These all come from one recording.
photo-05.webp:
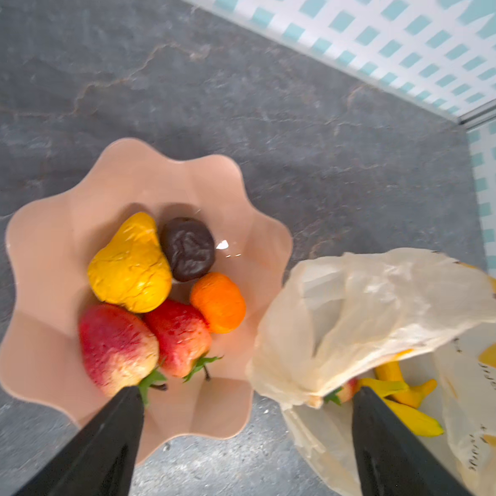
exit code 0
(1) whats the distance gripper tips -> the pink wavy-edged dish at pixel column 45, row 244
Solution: 0.203m
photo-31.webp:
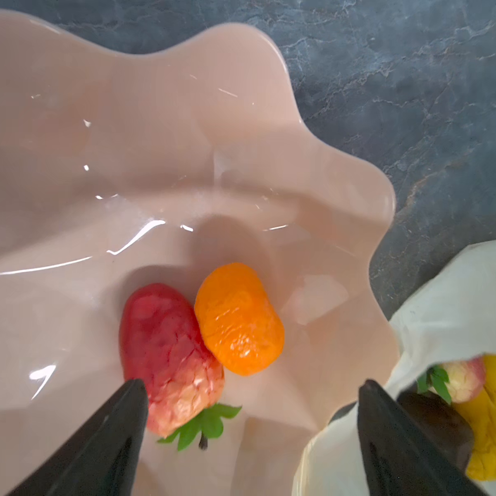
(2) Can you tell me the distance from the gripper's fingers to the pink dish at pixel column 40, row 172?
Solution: 0.128m
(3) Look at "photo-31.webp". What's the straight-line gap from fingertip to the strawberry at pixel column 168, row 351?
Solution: 0.066m
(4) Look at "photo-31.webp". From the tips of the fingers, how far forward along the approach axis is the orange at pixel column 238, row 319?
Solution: 0.049m
